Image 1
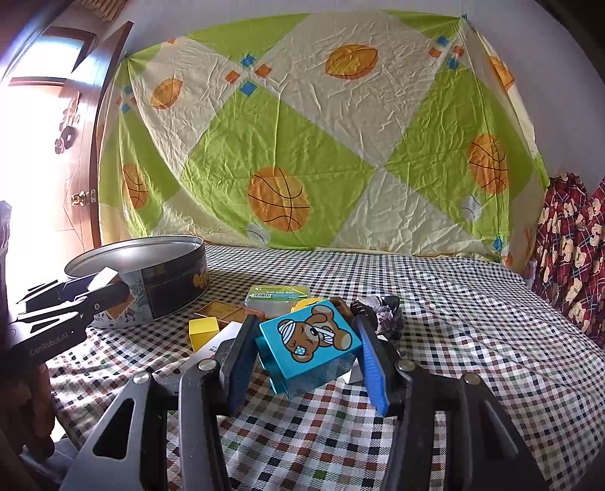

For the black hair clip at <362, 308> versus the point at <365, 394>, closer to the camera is the point at <365, 394>.
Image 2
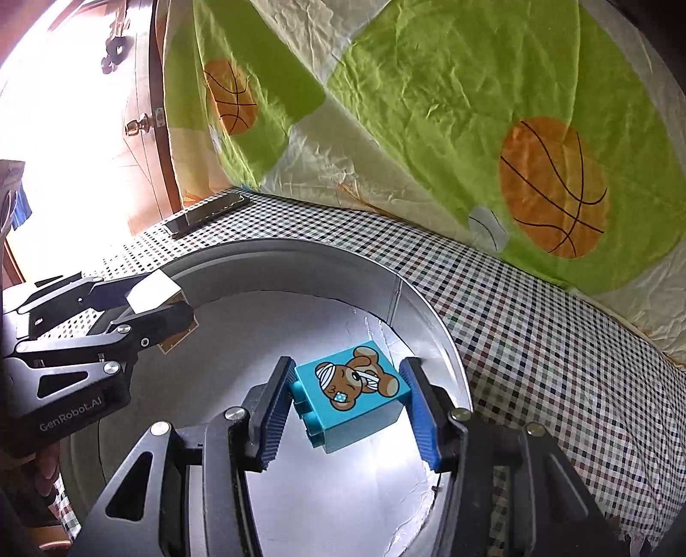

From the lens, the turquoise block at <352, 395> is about 0.10 m away.
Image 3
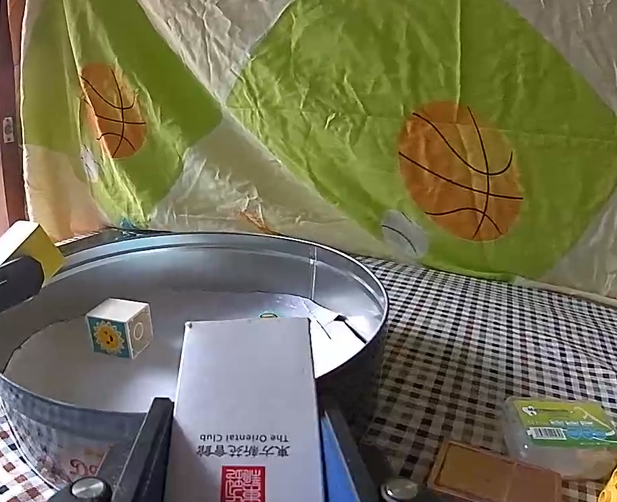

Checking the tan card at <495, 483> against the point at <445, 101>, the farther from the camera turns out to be the point at <445, 101>.
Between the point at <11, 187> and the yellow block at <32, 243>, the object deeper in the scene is the point at <11, 187>.
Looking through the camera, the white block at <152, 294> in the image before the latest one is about 0.12 m away.
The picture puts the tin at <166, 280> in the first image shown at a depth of 0.25 m.
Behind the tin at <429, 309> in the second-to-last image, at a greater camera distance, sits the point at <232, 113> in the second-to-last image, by 0.19 m.
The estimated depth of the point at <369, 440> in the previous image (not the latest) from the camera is 0.15 m.
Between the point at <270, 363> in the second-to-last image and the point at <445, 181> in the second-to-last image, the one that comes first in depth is the point at <270, 363> in the second-to-last image.
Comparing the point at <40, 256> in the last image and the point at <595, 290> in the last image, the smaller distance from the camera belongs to the point at <40, 256> in the last image.
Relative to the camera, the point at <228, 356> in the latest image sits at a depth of 0.12 m.
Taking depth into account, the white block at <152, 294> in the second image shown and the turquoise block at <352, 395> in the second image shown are 0.12 m apart.
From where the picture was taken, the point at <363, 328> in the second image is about 0.22 m away.
